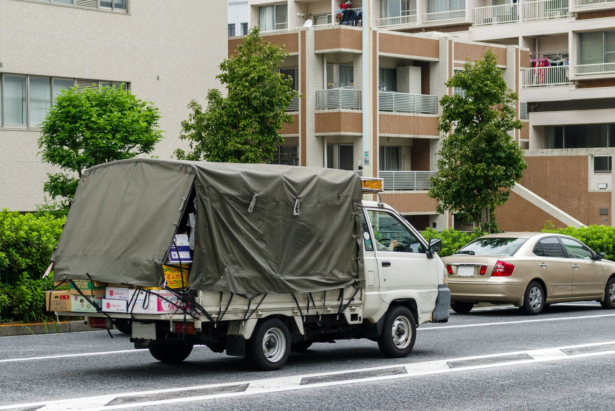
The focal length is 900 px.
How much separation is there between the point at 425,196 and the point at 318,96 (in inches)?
257

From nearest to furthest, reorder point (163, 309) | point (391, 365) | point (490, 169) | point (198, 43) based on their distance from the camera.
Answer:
point (163, 309) < point (391, 365) < point (490, 169) < point (198, 43)

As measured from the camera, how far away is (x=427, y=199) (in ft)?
128

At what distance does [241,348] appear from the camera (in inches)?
378

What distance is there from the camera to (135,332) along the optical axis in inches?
371

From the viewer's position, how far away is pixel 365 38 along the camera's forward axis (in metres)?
22.4

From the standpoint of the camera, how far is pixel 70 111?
22063 millimetres

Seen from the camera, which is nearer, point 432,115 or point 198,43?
point 198,43

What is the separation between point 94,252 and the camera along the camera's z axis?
978cm

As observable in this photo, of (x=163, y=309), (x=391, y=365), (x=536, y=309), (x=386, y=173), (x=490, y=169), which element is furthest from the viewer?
(x=386, y=173)

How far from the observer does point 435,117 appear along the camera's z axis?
39842mm

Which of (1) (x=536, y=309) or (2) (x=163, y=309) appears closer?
(2) (x=163, y=309)

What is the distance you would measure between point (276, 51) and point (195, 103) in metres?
2.75

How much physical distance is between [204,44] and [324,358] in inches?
769

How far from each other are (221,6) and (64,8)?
225 inches

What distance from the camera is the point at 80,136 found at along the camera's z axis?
22.7 meters

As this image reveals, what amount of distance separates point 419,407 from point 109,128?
50.7 feet

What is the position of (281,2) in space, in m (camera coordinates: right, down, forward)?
(-1.57, -12.22, 53.91)

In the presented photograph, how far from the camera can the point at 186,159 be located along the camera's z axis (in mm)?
26556

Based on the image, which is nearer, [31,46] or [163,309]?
[163,309]

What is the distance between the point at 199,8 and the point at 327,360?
20133 millimetres

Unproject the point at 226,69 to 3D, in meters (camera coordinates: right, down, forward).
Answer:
(-2.24, -3.77, 24.79)

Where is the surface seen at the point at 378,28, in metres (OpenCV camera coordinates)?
(3.17, -7.95, 40.13)
